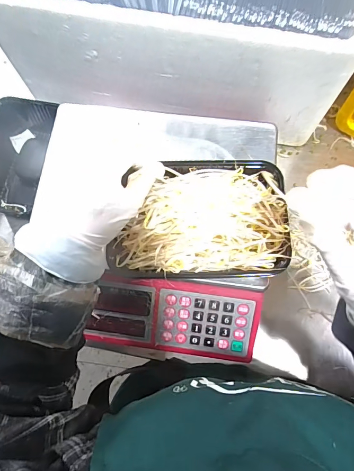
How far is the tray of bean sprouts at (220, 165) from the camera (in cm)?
32.5
